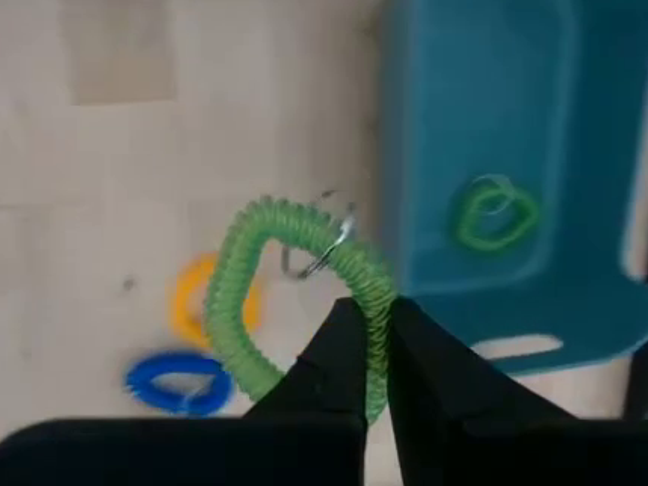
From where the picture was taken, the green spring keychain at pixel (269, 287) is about 273 mm away.
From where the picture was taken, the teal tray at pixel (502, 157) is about 280 mm away.
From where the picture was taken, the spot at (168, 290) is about 260 mm away.
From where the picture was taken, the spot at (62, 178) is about 232 mm away.
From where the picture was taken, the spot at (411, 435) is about 79 mm away.
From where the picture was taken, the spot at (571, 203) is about 285 mm away.
